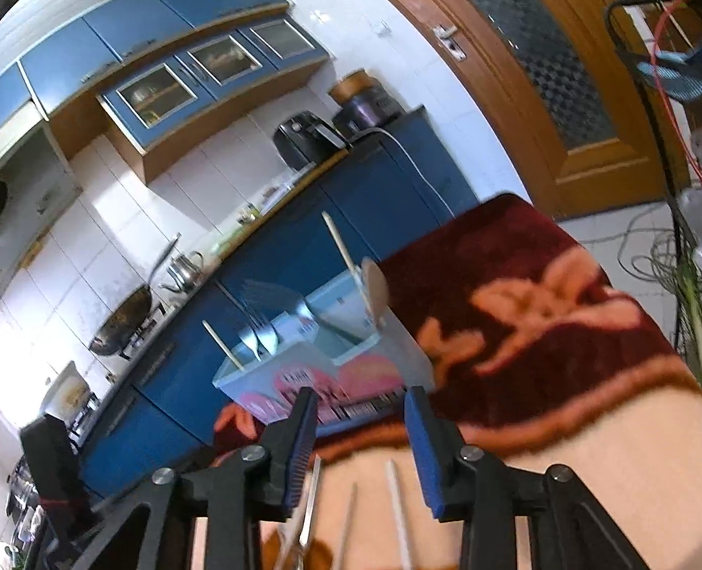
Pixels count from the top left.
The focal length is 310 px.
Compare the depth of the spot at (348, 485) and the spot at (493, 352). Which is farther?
The spot at (493, 352).

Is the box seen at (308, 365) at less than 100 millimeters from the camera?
No.

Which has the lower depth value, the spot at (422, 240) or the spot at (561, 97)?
The spot at (422, 240).

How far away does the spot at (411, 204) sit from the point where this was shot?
1246 millimeters.

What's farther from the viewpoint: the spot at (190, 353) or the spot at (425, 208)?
The spot at (425, 208).

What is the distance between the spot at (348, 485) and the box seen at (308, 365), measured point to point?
105 millimeters.

